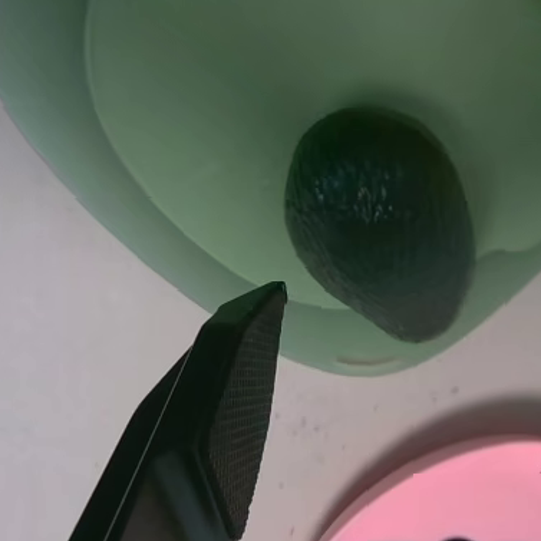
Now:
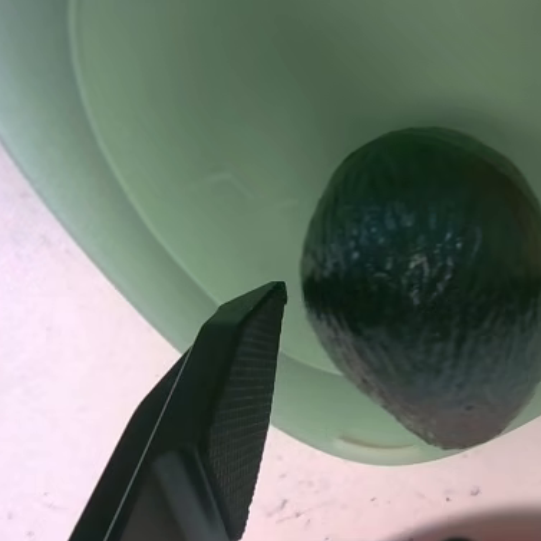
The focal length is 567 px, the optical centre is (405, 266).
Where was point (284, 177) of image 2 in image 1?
[260, 160]
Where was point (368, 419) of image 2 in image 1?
[358, 341]
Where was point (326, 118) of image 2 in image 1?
[283, 111]
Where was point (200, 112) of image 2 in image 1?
[190, 122]
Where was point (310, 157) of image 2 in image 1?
[277, 142]
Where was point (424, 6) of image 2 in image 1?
[340, 17]
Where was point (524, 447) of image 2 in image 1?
[485, 345]
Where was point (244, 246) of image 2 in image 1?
[239, 218]
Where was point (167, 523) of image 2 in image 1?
on the gripper
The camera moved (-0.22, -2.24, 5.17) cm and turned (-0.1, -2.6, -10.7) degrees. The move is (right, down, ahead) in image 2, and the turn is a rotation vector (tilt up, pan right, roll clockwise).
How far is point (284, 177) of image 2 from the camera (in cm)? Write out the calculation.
Match in image 1: (260, 160)
Lens distortion: small
Without the rotation = (260, 160) rotated by (0.1, 2.6, 10.7) degrees = (309, 138)
Disparity in y = 138 - 177 = -39 px
Pixels from centre = 138 - 266 = -128 px
Depth = (focal length · move down - pixels from centre · move ahead) / disparity = (567 · (-2.24) - (-128) · 5.17) / (-39) = (-1270.08 - (-661.76)) / (-39) = -608.32 / (-39) = 15.6 cm
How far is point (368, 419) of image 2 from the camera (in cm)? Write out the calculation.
Match in image 1: (358, 341)
Lens distortion: small
Without the rotation = (358, 341) rotated by (0.1, 2.6, 10.7) degrees = (371, 332)
Disparity in y = 332 - 419 = -87 px
Pixels from centre = 332 - 266 = 66 px
Depth = (focal length · move down - pixels from centre · move ahead) / disparity = (567 · (-2.24) - 66 · 5.17) / (-87) = (-1270.08 - 341.22) / (-87) = -1611.3 / (-87) = 18.5 cm
